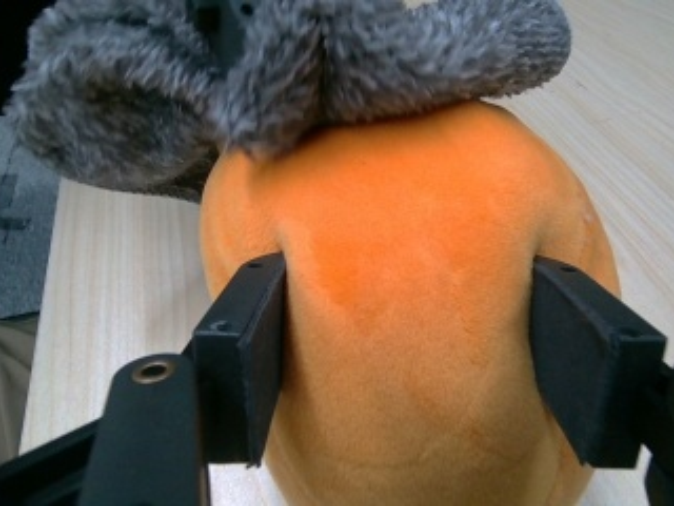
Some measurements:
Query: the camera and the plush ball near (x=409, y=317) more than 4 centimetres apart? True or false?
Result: true
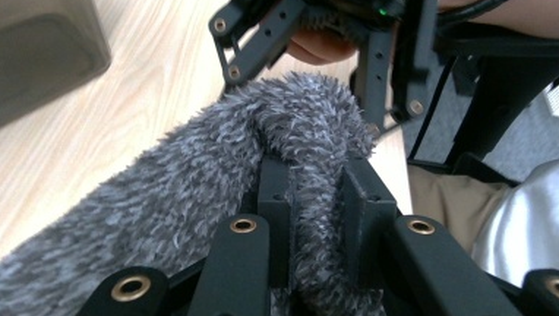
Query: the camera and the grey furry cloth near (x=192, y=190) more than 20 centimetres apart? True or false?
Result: false
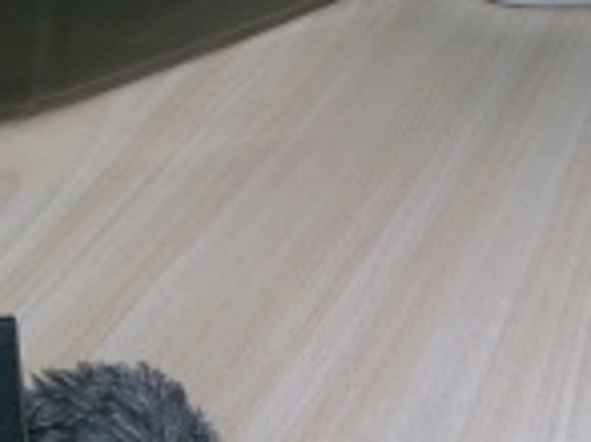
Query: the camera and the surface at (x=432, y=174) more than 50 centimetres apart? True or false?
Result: false
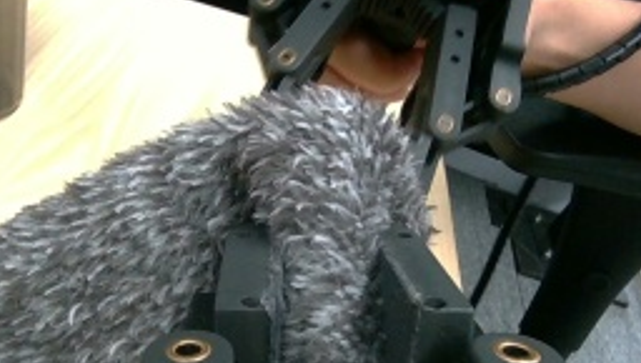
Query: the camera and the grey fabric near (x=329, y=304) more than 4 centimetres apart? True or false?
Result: true
